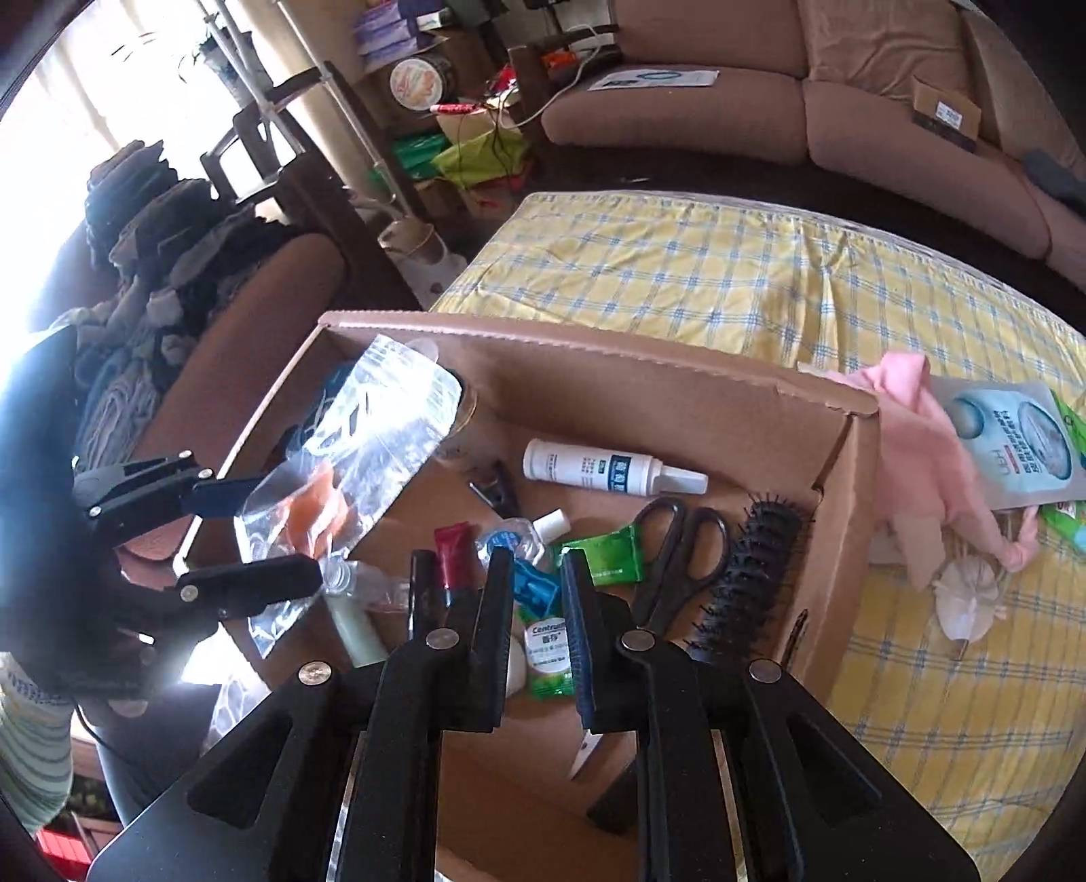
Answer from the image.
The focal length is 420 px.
How wide must the gripper open to fit around the white spray bottle @ (603, 467)? Round it. Reply in plain English.

It's about 0.02 metres across.

Guess the length of the white spray bottle @ (603, 467). Round it. Reply in plain English.

close to 0.11 metres

Camera-to-yellow checked tablecloth @ (746, 271) range? Round it. Reply in plain English.

0.29 metres, roughly.

From where the camera stands, is the green packet @ (603, 553) or the hairbrush @ (754, 570) closer? Reply in plain English.

Looks like the hairbrush.

Is the box @ (645, 401) nearer to the camera than the white spray bottle @ (603, 467), or the other way round? Reply in plain English.

That would be the box.

